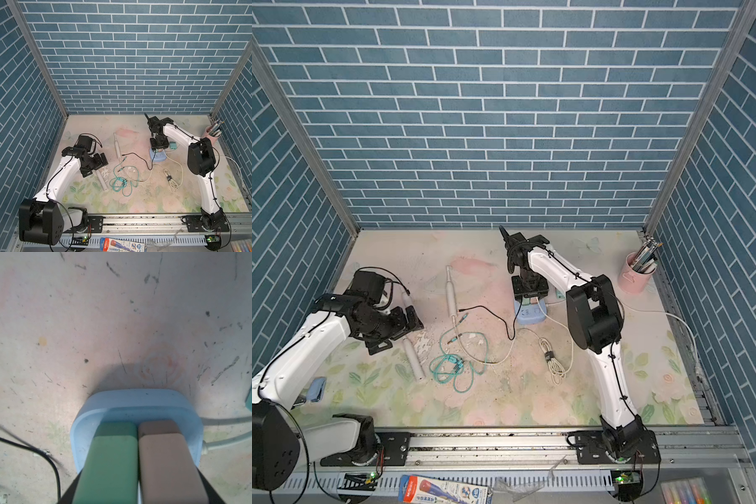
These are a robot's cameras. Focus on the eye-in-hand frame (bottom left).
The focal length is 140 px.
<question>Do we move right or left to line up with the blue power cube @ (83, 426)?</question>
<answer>Left for the blue power cube @ (83, 426).</answer>
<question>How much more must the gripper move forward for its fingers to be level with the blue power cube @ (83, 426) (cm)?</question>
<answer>Estimated 0.8 cm.</answer>
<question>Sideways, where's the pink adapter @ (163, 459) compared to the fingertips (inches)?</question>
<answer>Estimate: 0.5 in right.</answer>
